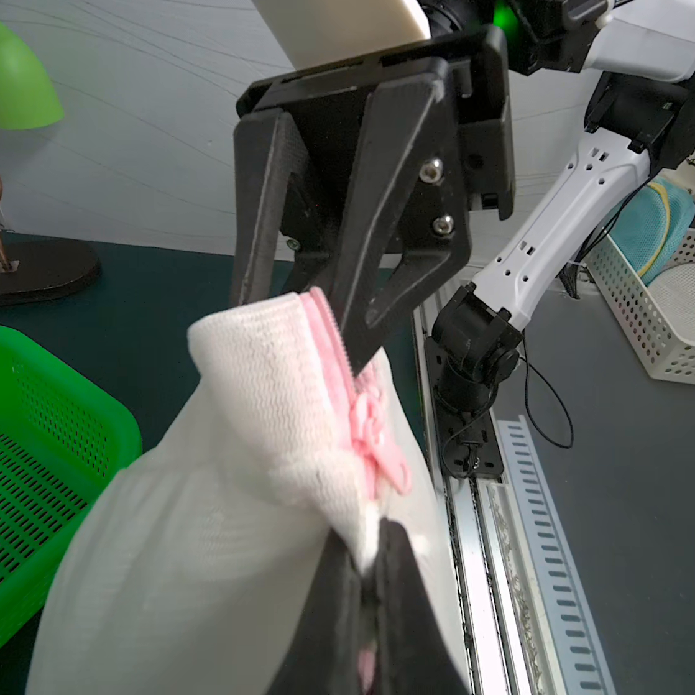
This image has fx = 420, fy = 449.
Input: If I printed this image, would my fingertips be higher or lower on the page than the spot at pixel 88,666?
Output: higher
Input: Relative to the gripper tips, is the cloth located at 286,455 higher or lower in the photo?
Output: higher
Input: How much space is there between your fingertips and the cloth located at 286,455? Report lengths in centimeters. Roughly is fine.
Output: 3 cm
